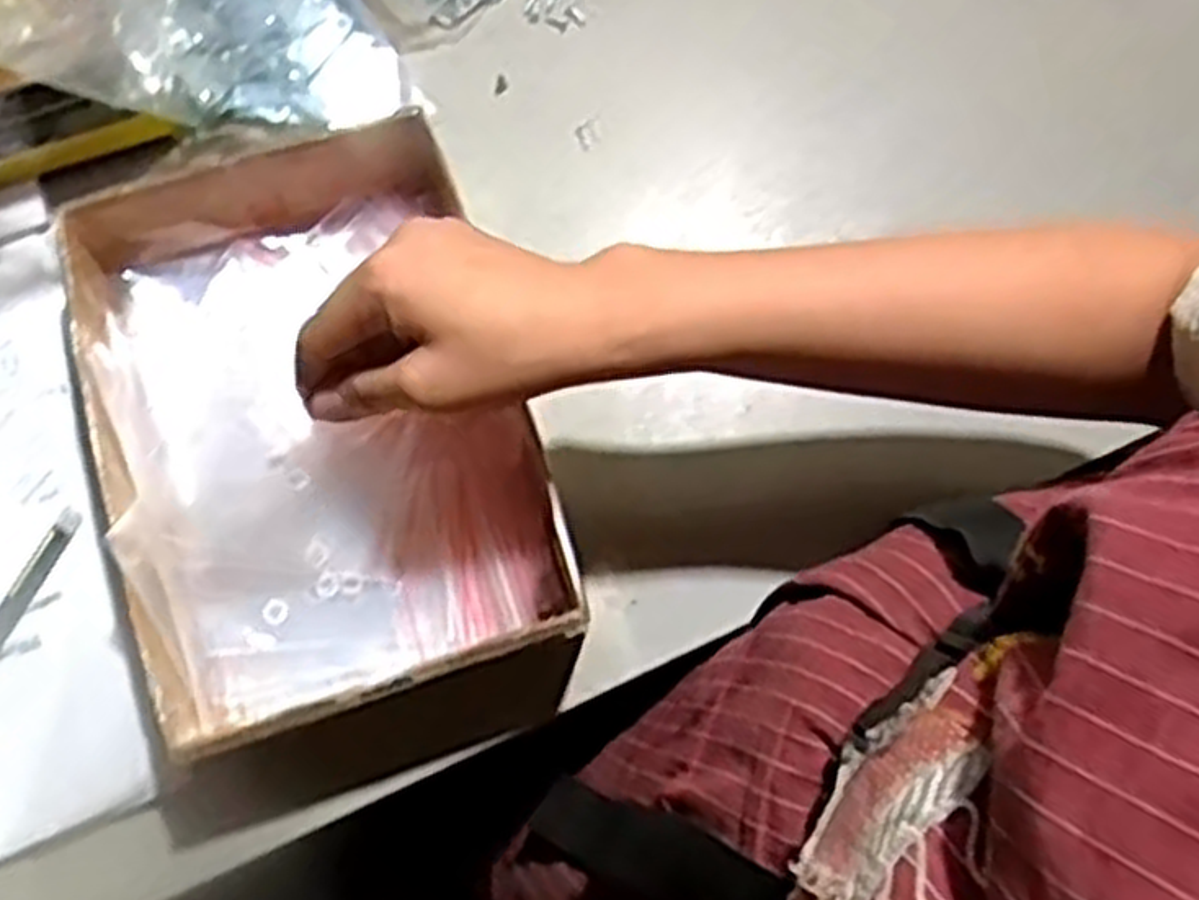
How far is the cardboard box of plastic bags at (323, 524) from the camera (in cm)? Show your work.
Edge pixels: (221, 163), (404, 770)
True size: about 28.6 cm
Size in pixels = sqrt((404 - 221)^2 + (770 - 163)^2) = 634 px
Focal length: about 1160 px
Depth = focal length * true size / size in pixels = 1160 * 28.6 / 634 = 52.3 cm
